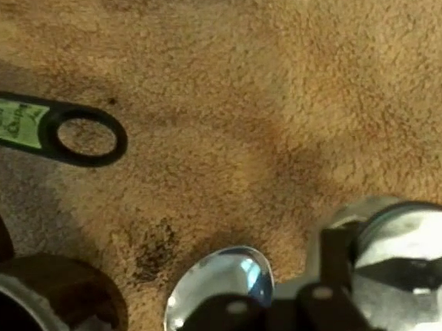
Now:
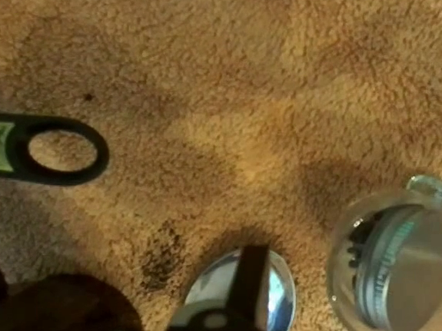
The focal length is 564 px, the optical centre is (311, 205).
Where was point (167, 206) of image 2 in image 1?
[168, 205]
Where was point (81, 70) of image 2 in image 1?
[109, 77]
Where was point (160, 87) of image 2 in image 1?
[176, 100]
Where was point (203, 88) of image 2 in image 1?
[213, 104]
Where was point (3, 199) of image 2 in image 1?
[20, 182]
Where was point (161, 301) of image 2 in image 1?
[148, 293]
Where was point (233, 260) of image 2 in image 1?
[221, 254]
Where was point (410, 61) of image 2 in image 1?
[392, 101]
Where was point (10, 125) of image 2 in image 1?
[45, 109]
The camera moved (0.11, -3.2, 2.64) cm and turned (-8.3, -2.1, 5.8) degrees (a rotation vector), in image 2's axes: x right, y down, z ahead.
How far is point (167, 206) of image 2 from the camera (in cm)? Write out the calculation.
In image 1: (168, 205)
Lens distortion: small
With the camera's turn undone = (168, 205) rotated by (8.3, 2.1, -5.8) degrees = (185, 137)
Shift in y = 137 - 206 = -69 px
Pixels from centre = 137 - 205 = -68 px
Depth = (focal length * move down - pixels from centre * move ahead) / shift = (564 * (-3.2) - (-68) * 2.64) / (-69) = (-1804.8 - (-179.52)) / (-69) = -1625.28 / (-69) = 23.6 cm
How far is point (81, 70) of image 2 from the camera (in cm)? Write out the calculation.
In image 1: (109, 77)
Lens distortion: small
With the camera's turn undone = (109, 77) rotated by (8.3, 2.1, -5.8) degrees = (108, 11)
Shift in y = 11 - 70 = -59 px
Pixels from centre = 11 - 205 = -194 px
Depth = (focal length * move down - pixels from centre * move ahead) / shift = (564 * (-3.2) - (-194) * 2.64) / (-59) = (-1804.8 - (-512.16)) / (-59) = -1292.64 / (-59) = 21.9 cm
